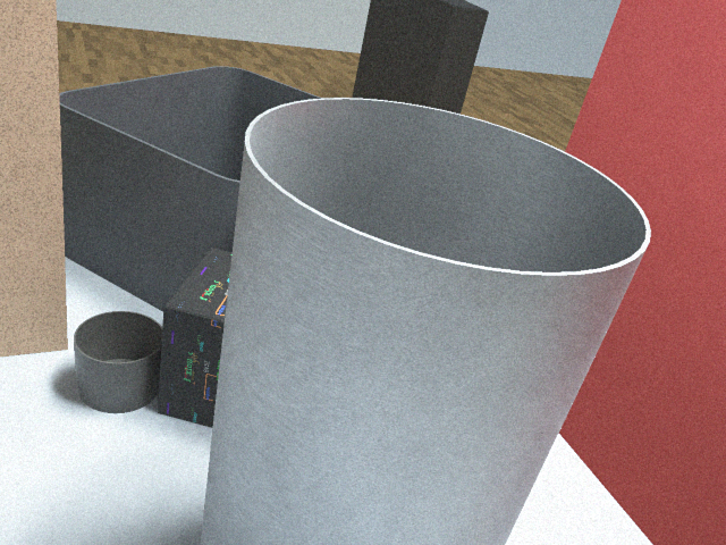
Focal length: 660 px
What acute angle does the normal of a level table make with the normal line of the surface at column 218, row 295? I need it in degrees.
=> About 0°
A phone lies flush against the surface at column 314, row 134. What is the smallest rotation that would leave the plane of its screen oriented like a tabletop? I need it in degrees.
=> About 90°
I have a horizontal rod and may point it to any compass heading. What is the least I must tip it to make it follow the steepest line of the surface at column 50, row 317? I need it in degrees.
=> About 90°
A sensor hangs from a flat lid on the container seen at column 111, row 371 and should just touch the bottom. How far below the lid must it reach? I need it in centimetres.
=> About 3.6 cm
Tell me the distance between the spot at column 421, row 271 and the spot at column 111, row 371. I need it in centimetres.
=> About 26.7 cm
